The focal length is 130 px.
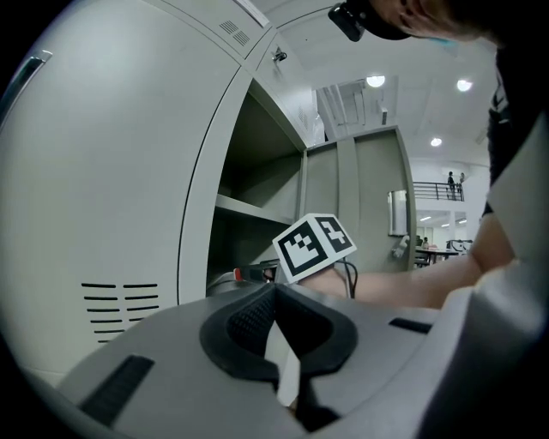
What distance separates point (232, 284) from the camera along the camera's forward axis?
0.343 meters

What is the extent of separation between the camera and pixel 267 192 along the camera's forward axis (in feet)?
1.584

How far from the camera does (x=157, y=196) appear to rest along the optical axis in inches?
3.40

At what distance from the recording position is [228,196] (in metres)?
0.616

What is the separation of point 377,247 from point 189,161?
324 millimetres

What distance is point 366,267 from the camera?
0.219 metres

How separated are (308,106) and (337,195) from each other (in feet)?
1.217

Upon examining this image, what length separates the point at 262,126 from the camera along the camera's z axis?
0.932 ft

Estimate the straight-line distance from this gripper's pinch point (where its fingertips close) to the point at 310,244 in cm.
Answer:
5.4

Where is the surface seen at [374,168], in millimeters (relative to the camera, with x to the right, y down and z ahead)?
(219, -113, 233)

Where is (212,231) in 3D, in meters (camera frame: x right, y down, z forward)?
(-0.282, 0.057, 0.555)

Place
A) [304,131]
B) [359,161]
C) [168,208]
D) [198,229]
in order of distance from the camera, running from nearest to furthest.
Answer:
[168,208] → [198,229] → [359,161] → [304,131]

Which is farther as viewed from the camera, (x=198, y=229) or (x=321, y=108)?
(x=321, y=108)

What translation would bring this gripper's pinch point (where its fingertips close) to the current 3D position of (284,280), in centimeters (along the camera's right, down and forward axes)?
(0.5, 2.9, 5.4)

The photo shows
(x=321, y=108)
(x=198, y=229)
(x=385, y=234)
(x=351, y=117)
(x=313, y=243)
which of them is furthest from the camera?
(x=351, y=117)

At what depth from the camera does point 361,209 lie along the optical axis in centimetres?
24.4

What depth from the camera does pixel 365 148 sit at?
0.247m

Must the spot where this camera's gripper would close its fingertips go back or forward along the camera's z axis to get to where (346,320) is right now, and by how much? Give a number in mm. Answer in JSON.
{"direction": "back", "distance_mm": 59}

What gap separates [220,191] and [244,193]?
12.4cm

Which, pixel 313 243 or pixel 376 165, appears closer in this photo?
pixel 313 243

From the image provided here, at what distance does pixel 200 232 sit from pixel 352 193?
28.8 cm

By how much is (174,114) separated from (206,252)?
0.144m

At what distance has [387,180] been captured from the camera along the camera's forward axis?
214mm

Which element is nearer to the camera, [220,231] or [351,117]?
[220,231]

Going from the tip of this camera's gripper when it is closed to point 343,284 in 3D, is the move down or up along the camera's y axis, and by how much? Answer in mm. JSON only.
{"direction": "down", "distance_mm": 28}

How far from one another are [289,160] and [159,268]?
45.5cm

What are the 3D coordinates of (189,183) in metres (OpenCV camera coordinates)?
(-0.082, -0.035, 0.109)
